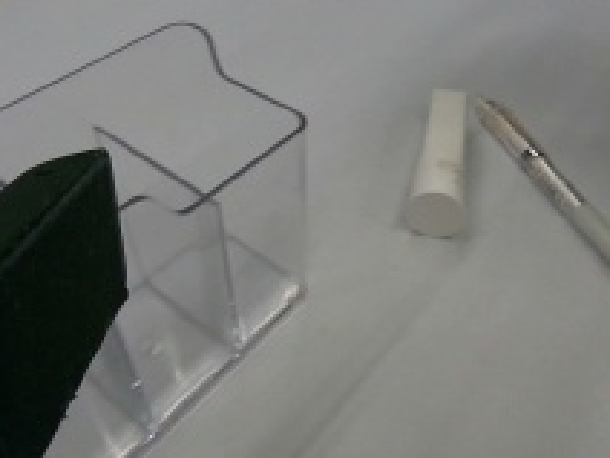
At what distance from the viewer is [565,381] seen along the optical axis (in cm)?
22.9

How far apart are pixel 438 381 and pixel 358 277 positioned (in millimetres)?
57

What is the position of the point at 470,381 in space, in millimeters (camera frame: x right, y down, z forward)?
(61, 56, 230)

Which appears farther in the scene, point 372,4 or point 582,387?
point 372,4

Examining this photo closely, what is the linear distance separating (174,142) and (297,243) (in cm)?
5.9

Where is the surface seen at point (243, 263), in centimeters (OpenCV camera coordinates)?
(-2.0, 1.1, 20.7)

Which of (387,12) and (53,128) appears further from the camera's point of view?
(387,12)

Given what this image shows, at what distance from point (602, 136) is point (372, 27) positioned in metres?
0.17

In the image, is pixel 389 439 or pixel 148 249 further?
pixel 389 439

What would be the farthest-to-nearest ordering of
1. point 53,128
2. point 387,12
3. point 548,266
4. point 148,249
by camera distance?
point 387,12
point 548,266
point 53,128
point 148,249

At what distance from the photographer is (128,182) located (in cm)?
20.7

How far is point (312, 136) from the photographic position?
33.4 cm

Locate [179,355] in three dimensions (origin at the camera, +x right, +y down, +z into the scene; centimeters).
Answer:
(-4.0, 4.1, 20.4)

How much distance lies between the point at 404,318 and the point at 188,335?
91 mm

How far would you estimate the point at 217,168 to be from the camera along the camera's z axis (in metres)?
0.24

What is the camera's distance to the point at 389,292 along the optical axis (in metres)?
0.26

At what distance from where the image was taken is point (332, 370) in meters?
0.24

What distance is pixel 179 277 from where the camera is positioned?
183 millimetres

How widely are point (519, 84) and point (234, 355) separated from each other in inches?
9.40

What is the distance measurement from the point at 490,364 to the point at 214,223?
4.78 inches

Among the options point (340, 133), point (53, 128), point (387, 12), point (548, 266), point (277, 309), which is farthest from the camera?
point (387, 12)

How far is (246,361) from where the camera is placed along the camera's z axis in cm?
24.0

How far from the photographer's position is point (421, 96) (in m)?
0.36
